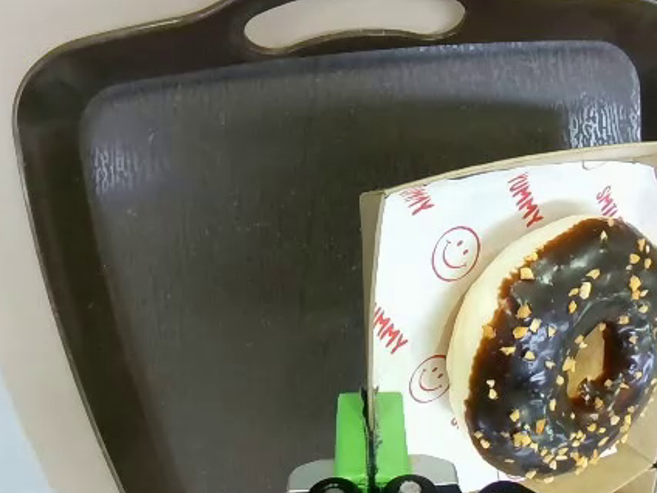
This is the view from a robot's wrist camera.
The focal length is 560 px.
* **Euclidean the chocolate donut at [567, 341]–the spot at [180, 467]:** 0.221 meters
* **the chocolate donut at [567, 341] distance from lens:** 0.149 meters
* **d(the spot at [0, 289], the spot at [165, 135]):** 0.125 meters
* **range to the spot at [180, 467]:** 0.284 meters
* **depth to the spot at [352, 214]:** 0.241 meters
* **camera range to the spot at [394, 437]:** 0.123 meters
